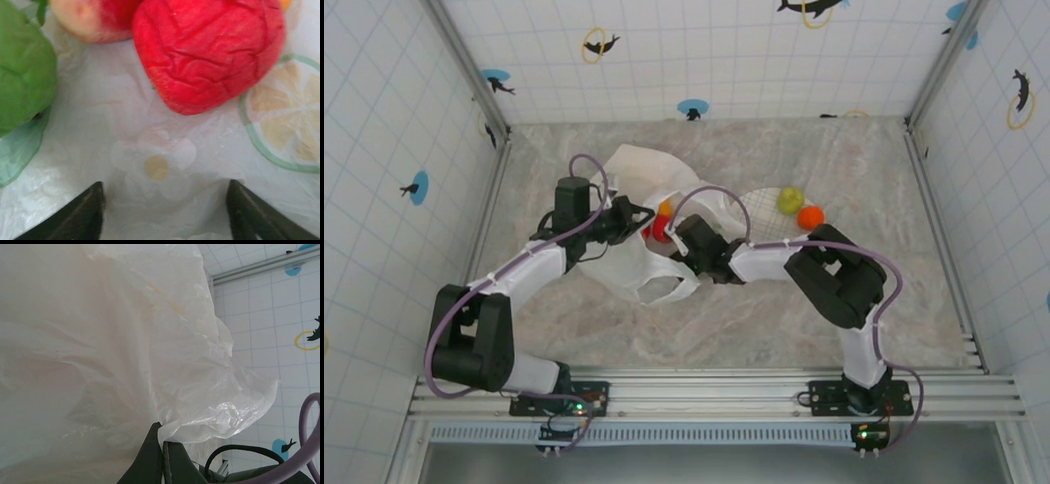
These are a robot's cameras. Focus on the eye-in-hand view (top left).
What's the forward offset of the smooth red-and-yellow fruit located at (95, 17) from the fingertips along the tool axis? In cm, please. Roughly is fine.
About 3 centimetres.
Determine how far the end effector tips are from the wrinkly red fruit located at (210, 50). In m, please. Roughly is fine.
Approximately 0.07 metres.
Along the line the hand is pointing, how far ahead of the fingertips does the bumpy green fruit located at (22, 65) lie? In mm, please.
About 6 millimetres, forward only.
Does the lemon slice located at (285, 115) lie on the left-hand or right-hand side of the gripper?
It's right for the lemon slice located at (285, 115).
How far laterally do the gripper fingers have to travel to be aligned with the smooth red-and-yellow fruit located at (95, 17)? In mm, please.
Should be 34 millimetres to the left.
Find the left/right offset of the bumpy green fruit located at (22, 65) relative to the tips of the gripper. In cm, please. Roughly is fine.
Just about 6 centimetres to the left.
